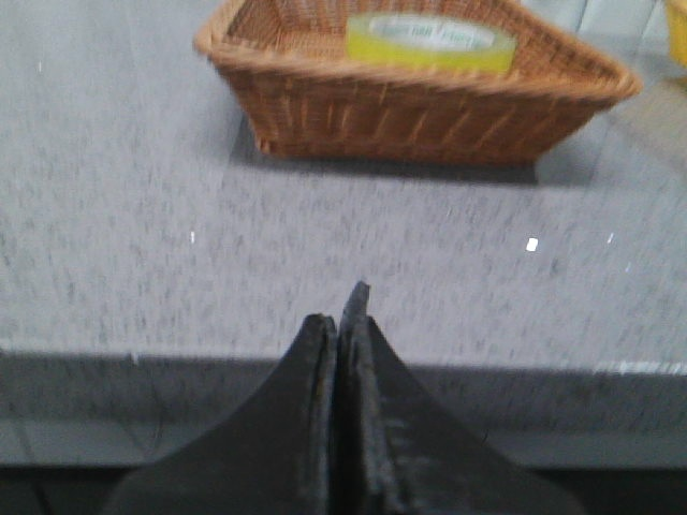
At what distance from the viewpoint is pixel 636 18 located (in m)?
0.73

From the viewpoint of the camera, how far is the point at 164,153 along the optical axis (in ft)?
0.99

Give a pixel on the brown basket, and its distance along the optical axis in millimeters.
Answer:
[408, 107], 277 millimeters

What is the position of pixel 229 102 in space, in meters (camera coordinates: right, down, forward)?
(-0.083, -0.095, 0.380)

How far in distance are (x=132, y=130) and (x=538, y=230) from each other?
0.799 feet

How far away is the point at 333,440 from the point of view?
0.320 ft

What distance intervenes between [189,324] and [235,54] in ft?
0.44

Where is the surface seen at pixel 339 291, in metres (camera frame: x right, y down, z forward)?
(-0.002, 0.023, 0.212)

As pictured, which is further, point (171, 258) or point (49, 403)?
point (171, 258)

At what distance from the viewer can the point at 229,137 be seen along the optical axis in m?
0.33

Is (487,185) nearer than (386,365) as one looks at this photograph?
No

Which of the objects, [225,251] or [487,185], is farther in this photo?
[487,185]

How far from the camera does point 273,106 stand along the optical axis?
0.28 meters

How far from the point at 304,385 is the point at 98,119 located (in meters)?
0.30

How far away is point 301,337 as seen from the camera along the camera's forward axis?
10.8cm

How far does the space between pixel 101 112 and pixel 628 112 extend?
0.41 metres

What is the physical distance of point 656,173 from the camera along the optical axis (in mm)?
340

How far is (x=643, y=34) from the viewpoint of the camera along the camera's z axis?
74.1 centimetres
